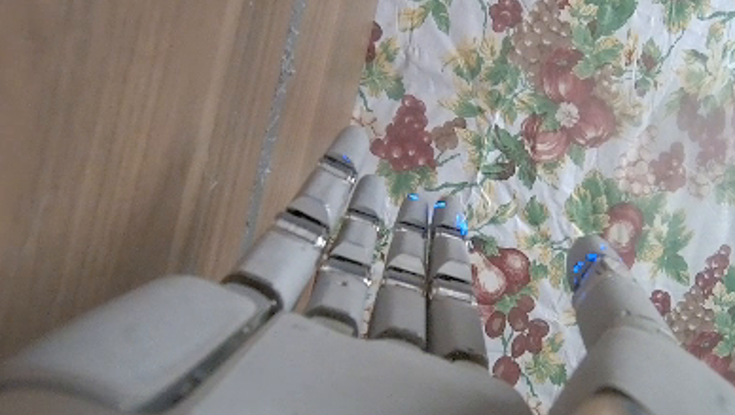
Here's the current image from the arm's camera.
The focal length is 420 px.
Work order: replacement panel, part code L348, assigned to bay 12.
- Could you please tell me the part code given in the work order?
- The part code is L348.
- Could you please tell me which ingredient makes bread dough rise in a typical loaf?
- Yeast
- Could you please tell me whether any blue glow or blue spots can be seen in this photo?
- Yes, there are bright blue spots in view.
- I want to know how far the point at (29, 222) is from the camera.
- 13.9 centimetres
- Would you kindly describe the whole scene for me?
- A grey robotic hand reaches in from the bottom of the view with its fingers extended and blue spots near several fingertips. Beneath and beyond it is a pale covering printed with red fruit, grapes and green leaves. On the left is a brown surface that looks like wood, with a narrow grey line running along it.
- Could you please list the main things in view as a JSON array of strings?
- ["grey robotic hand", "fruit-patterned cloth or covering", "brown wood-look surface"]
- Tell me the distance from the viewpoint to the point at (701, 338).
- 50.7 centimetres
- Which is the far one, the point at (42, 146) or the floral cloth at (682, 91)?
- The floral cloth at (682, 91)
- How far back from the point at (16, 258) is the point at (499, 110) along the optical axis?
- 39.8 centimetres
